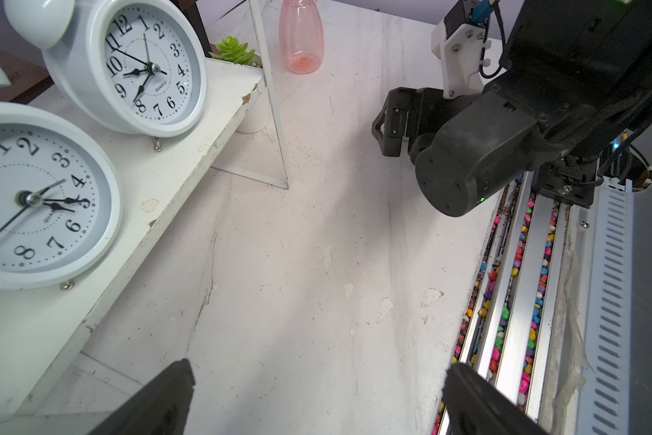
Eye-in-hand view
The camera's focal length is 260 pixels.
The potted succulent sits 16.4 inches from the gripper's fingertips.
